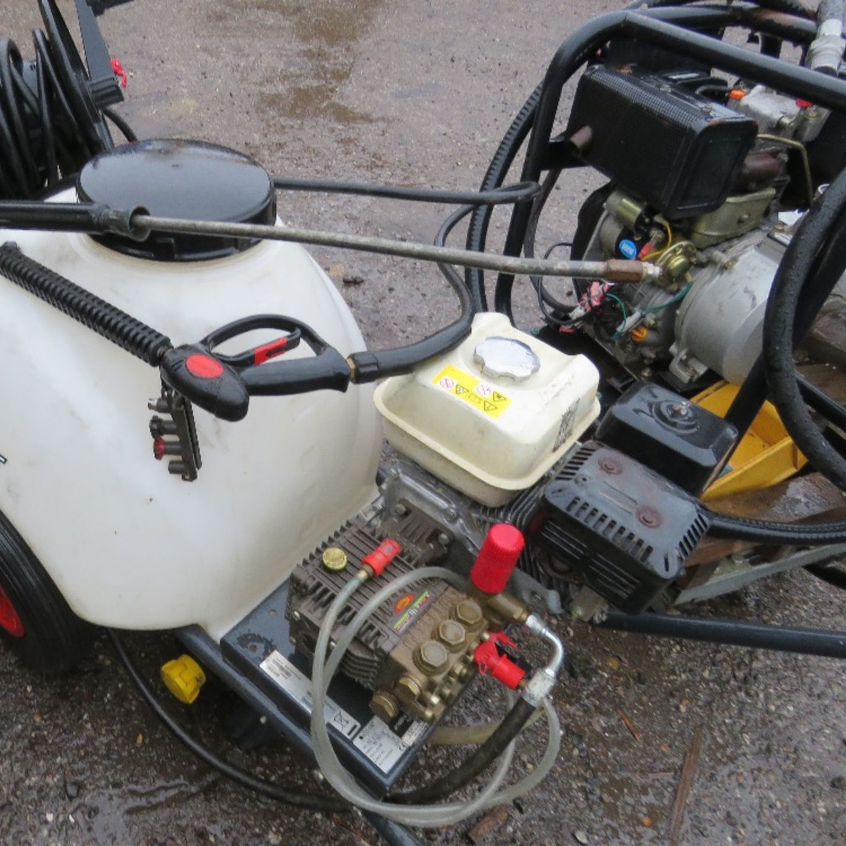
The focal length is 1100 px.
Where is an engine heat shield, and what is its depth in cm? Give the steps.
Location: (617, 526)
Edges: (554, 479), (680, 573)
Size in the image = √((680 - 554)² + (573 - 479)²) = 157 px
Physical size ≈ 16.4 cm
Depth = focal length · physical size / size in the image = 1100 · 16.4 / 157 = 114.9 cm
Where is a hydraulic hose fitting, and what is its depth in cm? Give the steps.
Location: (549, 669)
Edges: (539, 704), (544, 621)
Size in the image = √((544 - 539)² + (704 - 621)²) = 83 px
Physical size ≈ 8.2 cm
Depth = focal length · physical size / size in the image = 1100 · 8.2 / 83 = 108.7 cm
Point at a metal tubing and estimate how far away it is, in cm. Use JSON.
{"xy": [147, 224], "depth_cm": 110.7}
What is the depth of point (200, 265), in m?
1.269
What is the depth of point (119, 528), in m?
1.264
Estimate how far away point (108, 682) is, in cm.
163.0
